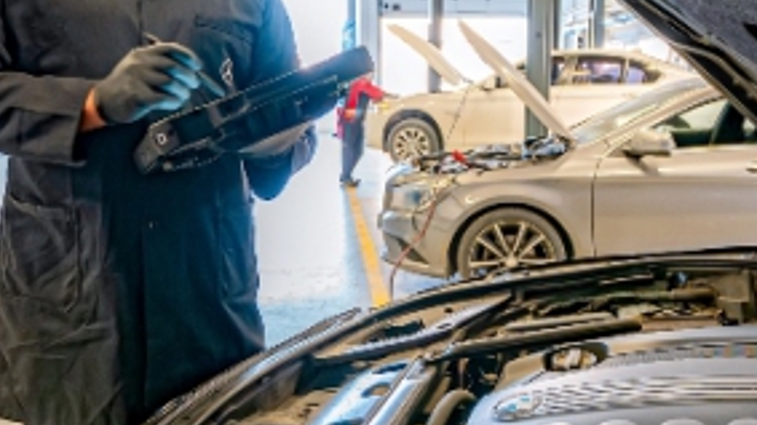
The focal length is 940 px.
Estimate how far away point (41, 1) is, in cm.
139.8
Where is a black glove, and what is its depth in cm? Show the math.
Position in the image: (148, 84)
Endpoints: (94, 108), (199, 57)
Apparent span = sqrt((199 - 94)**2 + (108 - 57)**2) = 117 px
Physical span ~ 15.8 cm
Distance from the camera = focal length * physical span / apparent span = 940 * 15.8 / 117 = 126.9 cm
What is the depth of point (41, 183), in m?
1.378
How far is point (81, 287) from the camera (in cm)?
137.8
